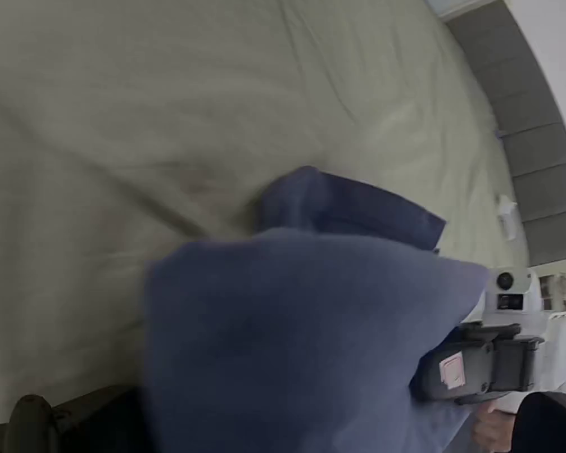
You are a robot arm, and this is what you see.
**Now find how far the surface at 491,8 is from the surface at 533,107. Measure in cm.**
50.8 centimetres

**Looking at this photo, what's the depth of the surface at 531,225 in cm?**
86.9 centimetres

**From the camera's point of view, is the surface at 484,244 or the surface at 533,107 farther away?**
the surface at 533,107

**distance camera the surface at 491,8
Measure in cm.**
93.7 centimetres

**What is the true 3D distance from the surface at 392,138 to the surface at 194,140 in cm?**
20.0 centimetres

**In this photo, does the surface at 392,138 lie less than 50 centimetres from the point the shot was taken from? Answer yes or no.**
yes

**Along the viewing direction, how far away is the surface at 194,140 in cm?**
12.2 centimetres

